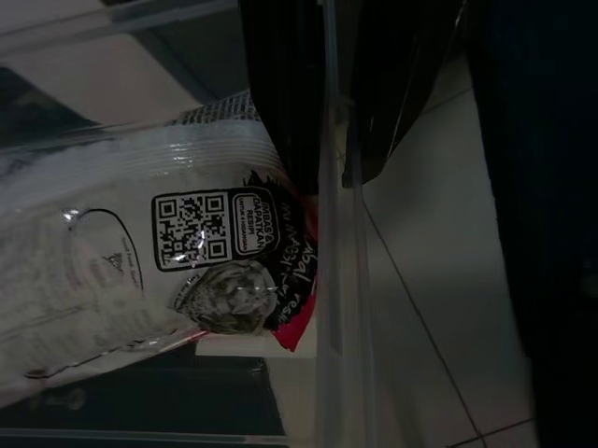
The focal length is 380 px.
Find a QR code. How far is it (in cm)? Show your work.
Position in the image: (192, 223)
Edges: (189, 192), (194, 267)
Span in pixels = √((194 - 189)² + (267 - 192)²) = 75 px
Physical span ≈ 1.9 cm
Distance = focal length · physical span / span in pixels = 380 · 1.9 / 75 = 9.6 cm
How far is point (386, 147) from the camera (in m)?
0.08
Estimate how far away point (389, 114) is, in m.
0.07
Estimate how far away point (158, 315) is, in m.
0.10
